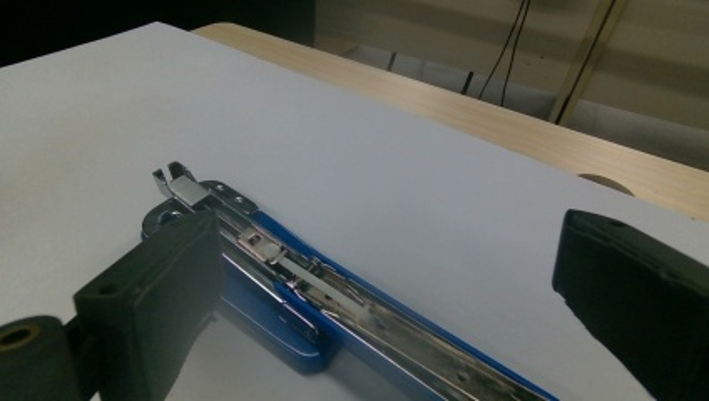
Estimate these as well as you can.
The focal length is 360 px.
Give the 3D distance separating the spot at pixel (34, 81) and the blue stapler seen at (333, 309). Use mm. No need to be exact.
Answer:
Straight line: 402 mm.
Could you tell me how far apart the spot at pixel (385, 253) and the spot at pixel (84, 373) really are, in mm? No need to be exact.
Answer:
About 165 mm, straight-line.
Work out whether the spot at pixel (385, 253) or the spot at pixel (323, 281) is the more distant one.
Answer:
It's the spot at pixel (385, 253).
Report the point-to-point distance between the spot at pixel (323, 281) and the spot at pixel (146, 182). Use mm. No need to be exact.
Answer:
About 165 mm apart.
